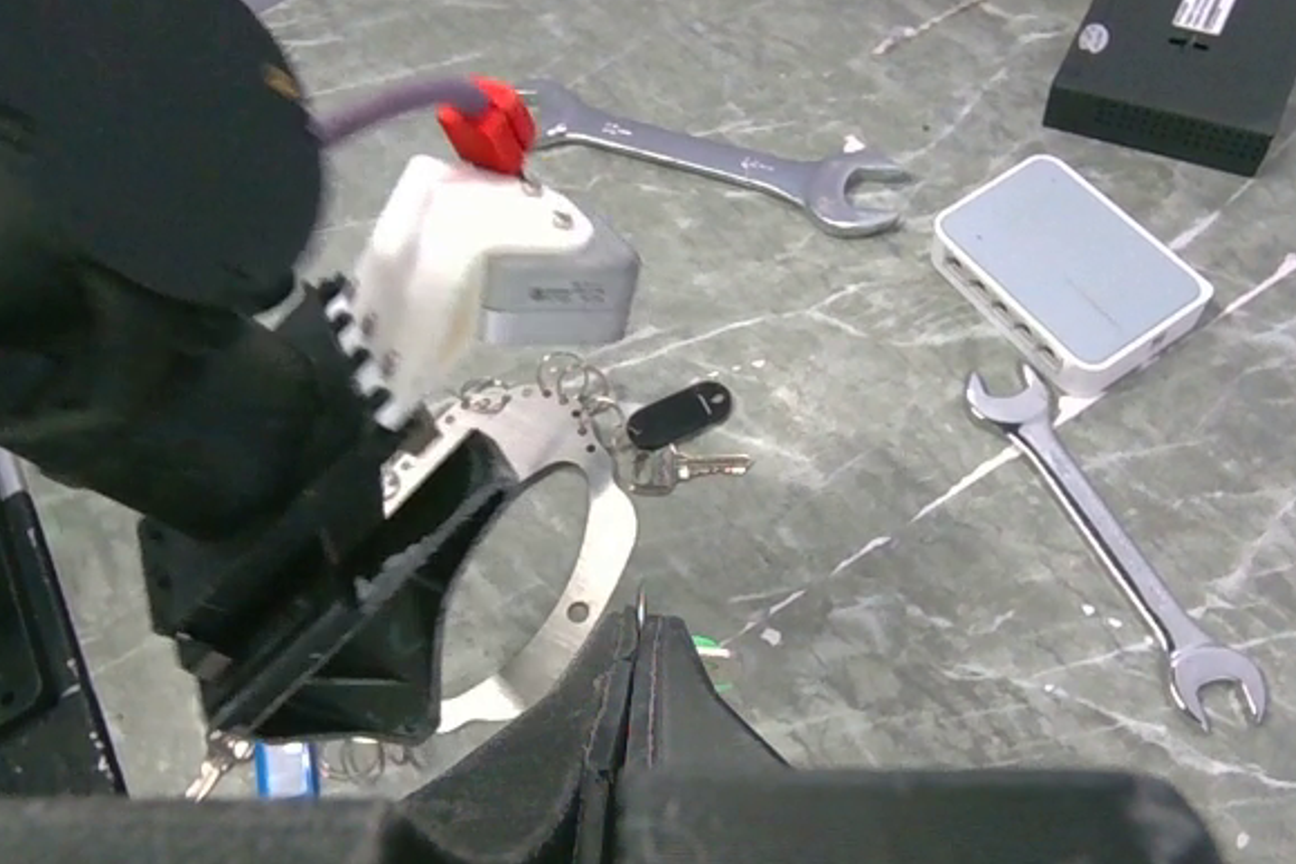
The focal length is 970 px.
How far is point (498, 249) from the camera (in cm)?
22.5
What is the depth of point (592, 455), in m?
0.431
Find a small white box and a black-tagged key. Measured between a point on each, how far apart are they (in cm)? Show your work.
Small white box: at (1046, 256), depth ~ 41.7 cm
Black-tagged key: at (697, 408), depth ~ 43.0 cm
Gap across the image ~ 16.4 cm
Depth gap = 43.0 - 41.7 = 1.3 cm
Straight-line distance = sqrt(gap across the image**2 + depth gap**2) = sqrt(16.4**2 + 1.3**2) = 16.5 cm
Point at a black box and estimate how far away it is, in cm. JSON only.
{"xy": [1171, 88], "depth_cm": 44.3}
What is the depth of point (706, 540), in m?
0.406
